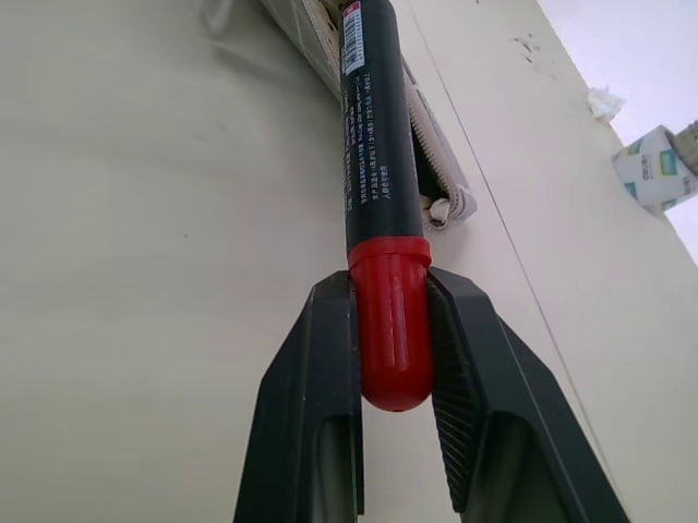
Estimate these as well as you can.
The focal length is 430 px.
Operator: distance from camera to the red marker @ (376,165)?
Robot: 10.4 centimetres
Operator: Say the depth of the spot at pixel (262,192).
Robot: 19.3 centimetres
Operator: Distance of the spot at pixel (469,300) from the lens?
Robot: 7.9 centimetres
